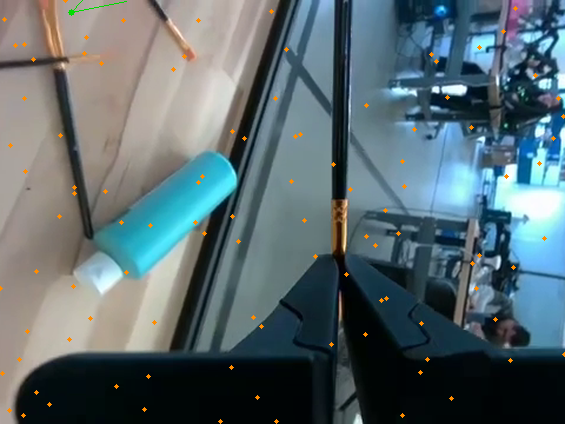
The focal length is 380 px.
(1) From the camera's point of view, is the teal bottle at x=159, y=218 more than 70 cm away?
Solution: no
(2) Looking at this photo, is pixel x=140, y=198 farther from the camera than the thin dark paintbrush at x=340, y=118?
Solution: yes
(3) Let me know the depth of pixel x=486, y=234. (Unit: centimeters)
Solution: 284.5
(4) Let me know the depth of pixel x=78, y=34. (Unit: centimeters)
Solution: 29.5
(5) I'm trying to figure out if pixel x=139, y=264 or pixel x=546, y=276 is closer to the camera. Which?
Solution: pixel x=139, y=264
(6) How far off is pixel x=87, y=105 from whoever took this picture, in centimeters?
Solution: 30.7
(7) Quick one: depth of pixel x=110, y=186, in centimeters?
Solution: 33.0
